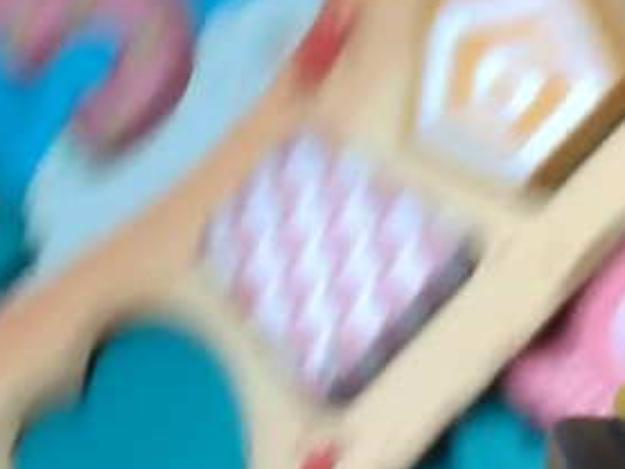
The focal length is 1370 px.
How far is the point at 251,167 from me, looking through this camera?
About 20.1 centimetres
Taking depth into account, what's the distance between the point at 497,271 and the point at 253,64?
About 4.7 centimetres
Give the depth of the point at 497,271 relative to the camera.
About 20.4 centimetres
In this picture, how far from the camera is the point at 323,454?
About 21.0 centimetres
